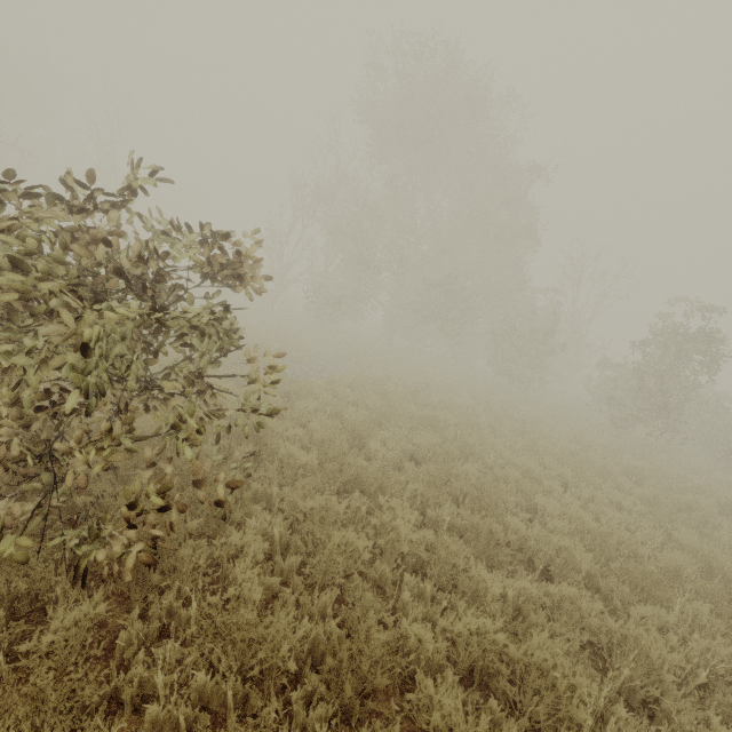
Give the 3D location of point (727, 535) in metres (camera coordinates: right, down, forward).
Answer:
(7.61, 3.57, 7.70)

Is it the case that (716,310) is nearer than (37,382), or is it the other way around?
(37,382)

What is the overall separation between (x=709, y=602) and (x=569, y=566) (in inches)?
78.8

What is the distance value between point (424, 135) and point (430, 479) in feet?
64.5

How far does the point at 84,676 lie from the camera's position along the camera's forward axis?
272 centimetres

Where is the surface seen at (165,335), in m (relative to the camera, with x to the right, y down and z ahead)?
(-2.23, -0.34, 4.07)

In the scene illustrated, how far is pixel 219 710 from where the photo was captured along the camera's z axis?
2.72 m

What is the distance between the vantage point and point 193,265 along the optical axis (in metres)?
4.32

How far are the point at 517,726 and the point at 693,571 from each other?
4624 millimetres

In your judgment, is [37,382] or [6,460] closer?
[37,382]

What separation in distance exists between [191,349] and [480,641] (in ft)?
16.0

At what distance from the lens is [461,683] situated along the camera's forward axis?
3.45 meters

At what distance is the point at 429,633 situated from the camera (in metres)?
3.31

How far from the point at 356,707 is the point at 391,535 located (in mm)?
1918

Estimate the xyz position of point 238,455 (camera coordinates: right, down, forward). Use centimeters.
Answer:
(-207, 146, 593)

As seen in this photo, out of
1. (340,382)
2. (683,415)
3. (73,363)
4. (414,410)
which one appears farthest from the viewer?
(683,415)

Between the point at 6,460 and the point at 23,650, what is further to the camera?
the point at 6,460

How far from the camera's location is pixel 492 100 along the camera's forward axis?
20.9 m

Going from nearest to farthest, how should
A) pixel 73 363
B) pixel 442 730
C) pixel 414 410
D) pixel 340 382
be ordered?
pixel 73 363 → pixel 442 730 → pixel 414 410 → pixel 340 382

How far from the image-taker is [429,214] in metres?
25.4

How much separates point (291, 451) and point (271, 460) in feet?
1.67

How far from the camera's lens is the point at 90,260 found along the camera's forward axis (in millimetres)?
3488

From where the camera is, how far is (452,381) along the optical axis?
1806cm
